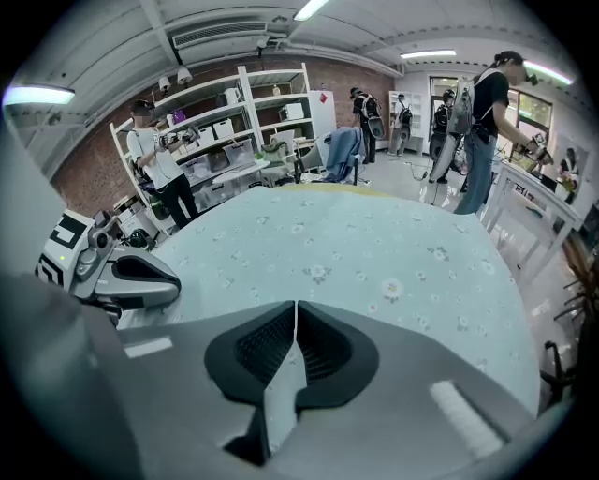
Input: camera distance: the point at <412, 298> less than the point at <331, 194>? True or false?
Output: True
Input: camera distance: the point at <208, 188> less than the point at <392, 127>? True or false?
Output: True
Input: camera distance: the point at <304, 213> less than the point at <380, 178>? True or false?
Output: True
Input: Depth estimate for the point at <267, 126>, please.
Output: Roughly 6.0ft
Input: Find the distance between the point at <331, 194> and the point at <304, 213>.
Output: Roughly 0.3ft
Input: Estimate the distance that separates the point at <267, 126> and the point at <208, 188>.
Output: Roughly 4.3ft
